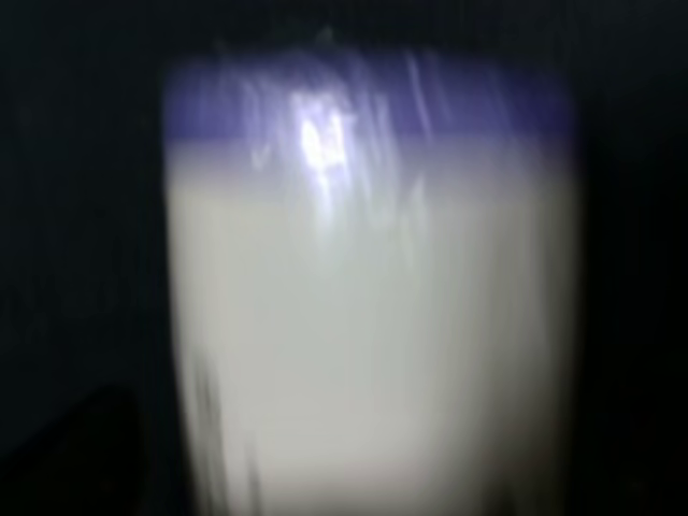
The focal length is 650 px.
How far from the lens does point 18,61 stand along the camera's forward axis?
13.8cm

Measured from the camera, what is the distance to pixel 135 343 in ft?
0.49

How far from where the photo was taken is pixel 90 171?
0.465 ft

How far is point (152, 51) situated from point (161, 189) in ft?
0.09

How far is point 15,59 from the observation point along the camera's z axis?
5.42 inches

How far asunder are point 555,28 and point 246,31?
63 millimetres

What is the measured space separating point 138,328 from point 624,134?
114 millimetres

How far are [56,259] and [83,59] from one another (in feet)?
0.14

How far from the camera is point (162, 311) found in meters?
0.15

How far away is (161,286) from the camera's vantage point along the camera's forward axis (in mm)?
146

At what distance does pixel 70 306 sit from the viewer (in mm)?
148

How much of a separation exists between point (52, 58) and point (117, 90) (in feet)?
0.05

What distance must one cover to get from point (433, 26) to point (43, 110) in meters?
0.08

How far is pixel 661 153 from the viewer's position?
13.9 cm

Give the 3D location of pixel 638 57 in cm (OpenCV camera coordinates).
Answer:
(6.1, -4.0, 13.6)

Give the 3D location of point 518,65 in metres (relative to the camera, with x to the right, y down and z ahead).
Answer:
(0.036, -0.039, 0.137)

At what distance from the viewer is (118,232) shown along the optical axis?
5.67 inches

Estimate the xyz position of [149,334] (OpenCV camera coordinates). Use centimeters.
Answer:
(-4.4, 1.8, 14.8)
